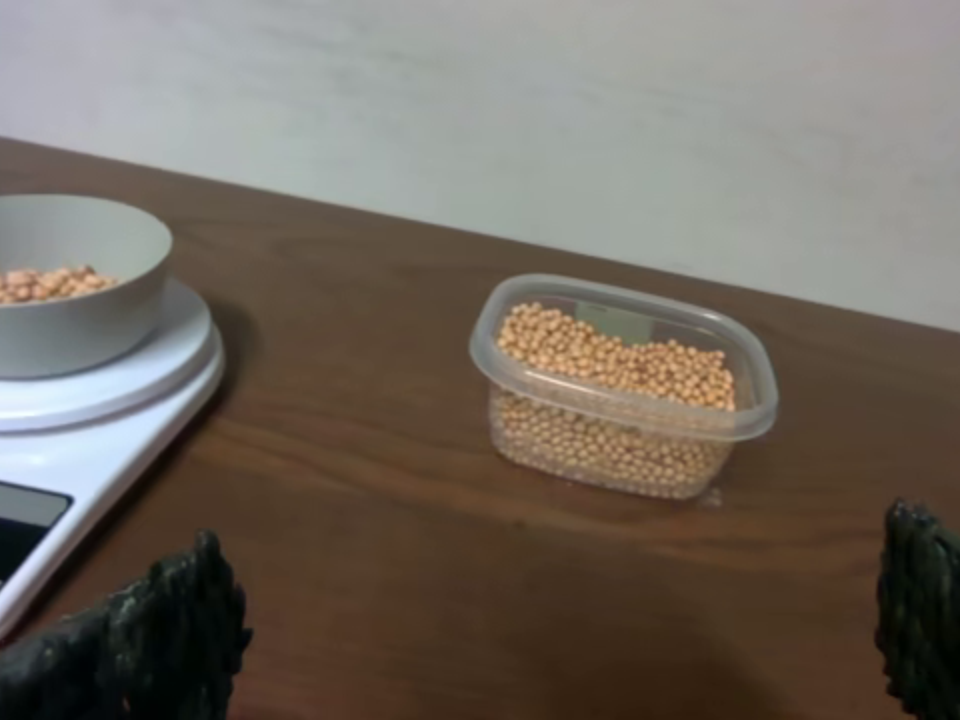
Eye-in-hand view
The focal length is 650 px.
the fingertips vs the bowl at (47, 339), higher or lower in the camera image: Lower.
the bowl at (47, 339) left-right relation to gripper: Left.
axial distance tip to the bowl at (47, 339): 0.18 m.
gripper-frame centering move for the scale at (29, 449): Left: 0.22 m, down: 0.08 m.
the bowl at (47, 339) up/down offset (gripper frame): Down: 0.04 m.
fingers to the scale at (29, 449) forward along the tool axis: 0.16 m.
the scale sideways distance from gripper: Left: 0.22 m.
